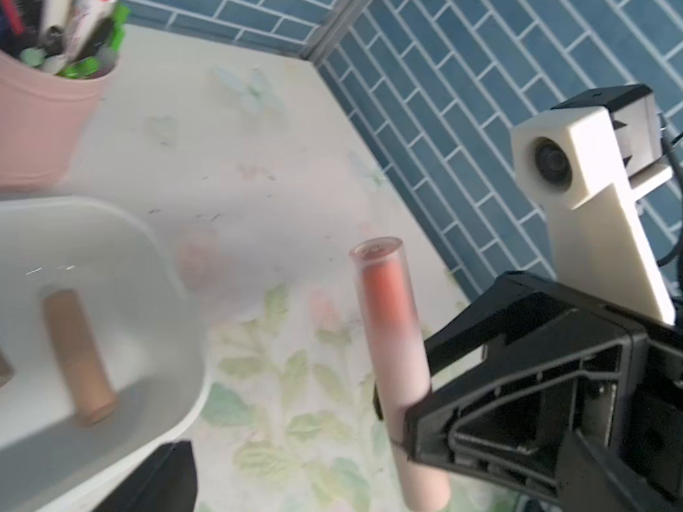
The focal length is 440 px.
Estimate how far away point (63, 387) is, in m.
0.30
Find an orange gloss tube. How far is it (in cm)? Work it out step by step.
Location: (387, 305)
Edges: (376, 381), (429, 370)
Size in the image = √((429 − 376)² + (381 − 370)²) = 54 px
Physical size ≈ 1.8 cm
Distance from the camera = focal length × physical size ÷ size in the image = 440 × 1.8 ÷ 54 = 14.7 cm
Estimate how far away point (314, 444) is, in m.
0.41
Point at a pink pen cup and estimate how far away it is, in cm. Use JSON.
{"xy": [8, 114], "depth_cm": 28.6}
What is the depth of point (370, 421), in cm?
46.7
